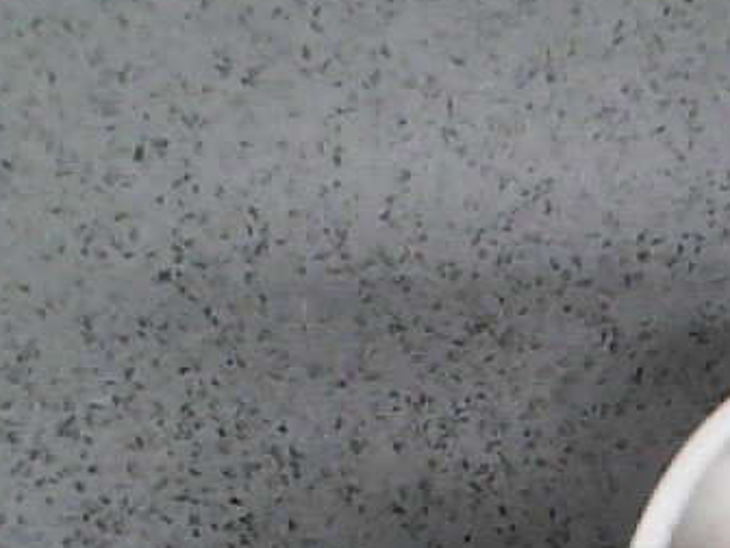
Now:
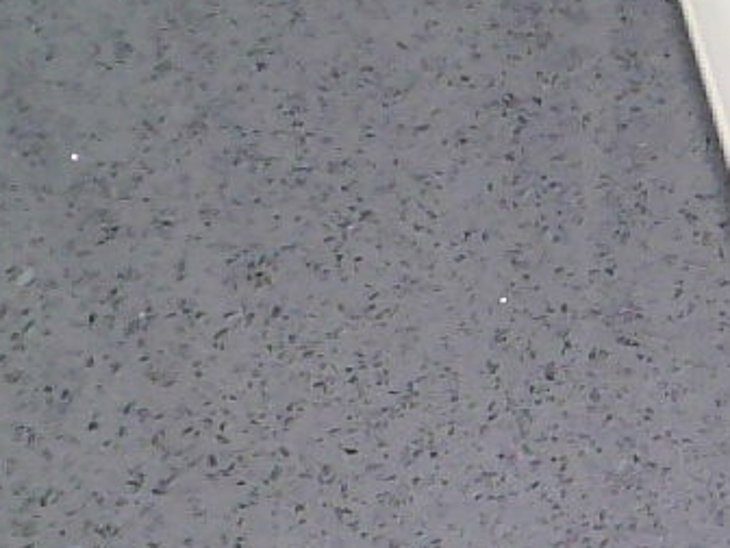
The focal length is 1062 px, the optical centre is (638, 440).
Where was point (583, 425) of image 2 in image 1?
[721, 63]
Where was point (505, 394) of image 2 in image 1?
[636, 13]
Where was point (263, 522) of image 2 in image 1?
[365, 134]
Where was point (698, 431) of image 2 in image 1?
out of view
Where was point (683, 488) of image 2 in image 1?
out of view
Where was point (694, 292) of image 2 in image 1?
out of view
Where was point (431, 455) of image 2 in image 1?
[548, 78]
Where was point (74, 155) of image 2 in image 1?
out of view
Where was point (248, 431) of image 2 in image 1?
[346, 22]
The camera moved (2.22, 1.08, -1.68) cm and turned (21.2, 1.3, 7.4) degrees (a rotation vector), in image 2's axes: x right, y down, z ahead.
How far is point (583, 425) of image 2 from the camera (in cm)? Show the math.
Match in image 1: (721, 63)
Lens distortion: small
Without the rotation = (721, 63) rotated by (-21.2, -1.3, -7.4) degrees = (671, 464)
Disparity in x = 671 - 583 = 88 px
Pixels from centre = 671 - 638 = 33 px
Depth = (focal length * move right - pixels from centre * move ahead) / disparity = (1062 * 2.22 - 33 * (-1.68)) / 88 = (2357.64 - (-55.44)) / 88 = 2413.08 / 88 = 27.4 cm
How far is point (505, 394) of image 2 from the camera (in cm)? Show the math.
Match in image 1: (636, 13)
Lens distortion: small
Without the rotation = (636, 13) rotated by (-21.2, -1.3, -7.4) degrees = (586, 431)
Disparity in x = 586 - 505 = 81 px
Pixels from centre = 586 - 638 = -52 px
Depth = (focal length * move right - pixels from centre * move ahead) / disparity = (1062 * 2.22 - (-52) * (-1.68)) / 81 = (2357.64 - 87.36) / 81 = 2270.28 / 81 = 28.0 cm
